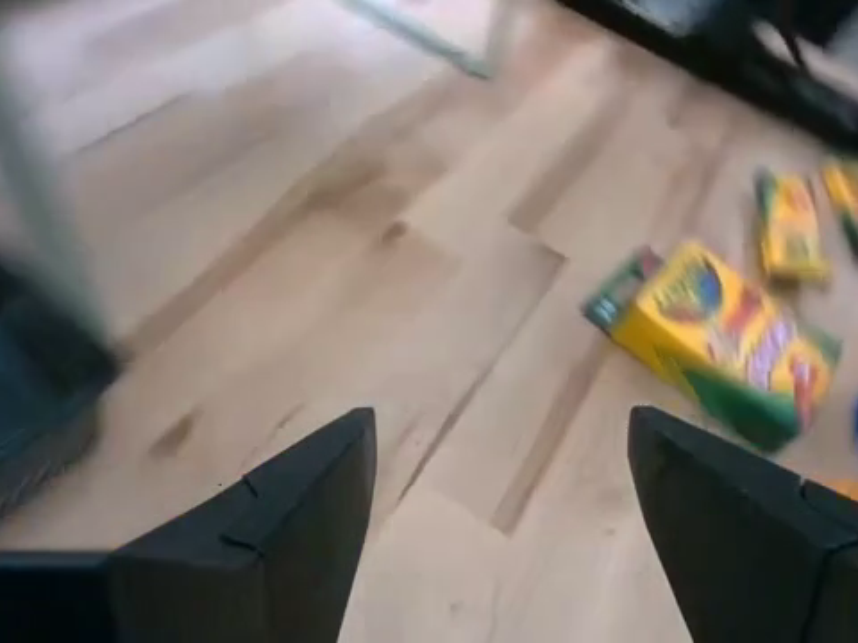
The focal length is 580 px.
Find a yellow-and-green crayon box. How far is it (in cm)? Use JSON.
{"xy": [687, 315], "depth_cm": 28.2}
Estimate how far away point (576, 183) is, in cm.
36.4
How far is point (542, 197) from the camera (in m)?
0.347
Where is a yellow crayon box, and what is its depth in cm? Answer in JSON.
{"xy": [794, 259], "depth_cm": 34.4}
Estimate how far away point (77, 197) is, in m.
0.267
